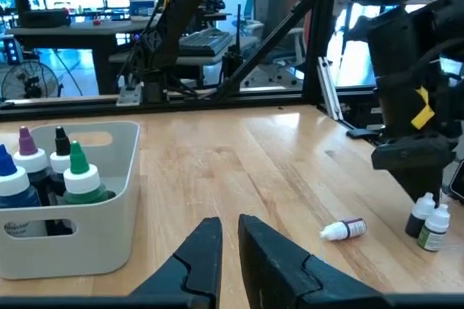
After rotating the image 360 degrees, does the white cap at (12, 184) appear to the left of the small bottle at (437, 223)?

Yes.

Placing a thin print of this photo face down on a lightbox and looking down through the paper, which side would the small bottle at (437, 223) appear on: left or right?

Left.

Seen from the wrist camera, should the robot steer its gripper right or left to retreat from the white cap at (12, 184)?

Right.

